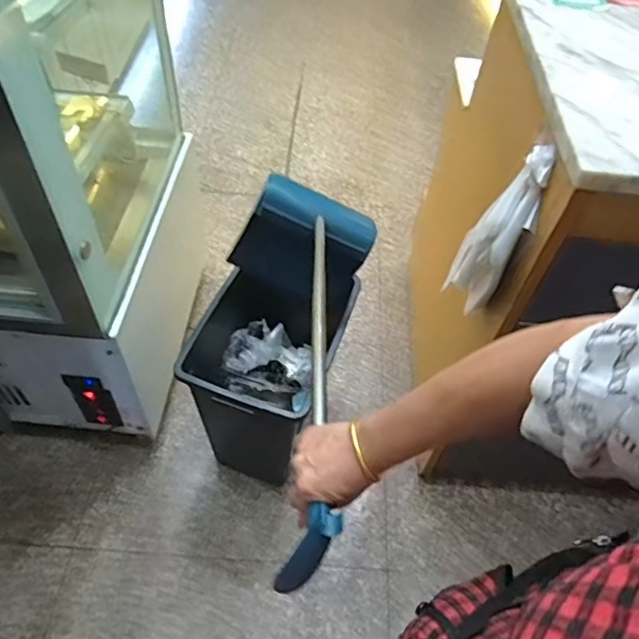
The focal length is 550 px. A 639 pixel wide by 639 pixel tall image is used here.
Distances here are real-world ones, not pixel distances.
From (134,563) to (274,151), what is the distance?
63.78 inches

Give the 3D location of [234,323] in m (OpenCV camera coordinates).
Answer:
(-0.214, 0.010, 1.375)

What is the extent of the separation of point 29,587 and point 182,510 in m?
0.343

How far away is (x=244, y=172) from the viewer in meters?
2.118

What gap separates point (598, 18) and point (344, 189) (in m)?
1.269

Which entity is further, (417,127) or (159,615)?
(417,127)

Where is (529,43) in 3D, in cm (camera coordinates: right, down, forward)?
(33.2, -43.6, 86.5)

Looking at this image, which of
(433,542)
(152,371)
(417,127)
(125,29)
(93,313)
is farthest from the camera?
(417,127)

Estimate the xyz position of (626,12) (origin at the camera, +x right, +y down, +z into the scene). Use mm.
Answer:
(509, -509, 908)

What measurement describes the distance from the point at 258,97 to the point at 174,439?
1.799 m

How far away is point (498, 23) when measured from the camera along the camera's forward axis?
41.50 inches

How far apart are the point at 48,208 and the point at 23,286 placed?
259 mm

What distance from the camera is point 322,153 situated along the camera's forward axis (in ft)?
7.437

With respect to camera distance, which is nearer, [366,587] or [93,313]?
[93,313]

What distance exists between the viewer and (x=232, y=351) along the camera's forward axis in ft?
4.119

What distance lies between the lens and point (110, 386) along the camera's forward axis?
1.156 m

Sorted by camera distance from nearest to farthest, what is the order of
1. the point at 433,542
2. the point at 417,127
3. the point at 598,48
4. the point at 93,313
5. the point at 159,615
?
the point at 598,48, the point at 93,313, the point at 159,615, the point at 433,542, the point at 417,127

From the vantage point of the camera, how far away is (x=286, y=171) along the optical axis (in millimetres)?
2201

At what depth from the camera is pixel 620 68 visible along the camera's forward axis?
31.12 inches

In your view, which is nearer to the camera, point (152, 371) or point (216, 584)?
point (216, 584)

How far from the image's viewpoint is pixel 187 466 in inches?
53.05

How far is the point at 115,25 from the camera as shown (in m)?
2.004

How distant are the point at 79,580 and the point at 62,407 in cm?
37.7
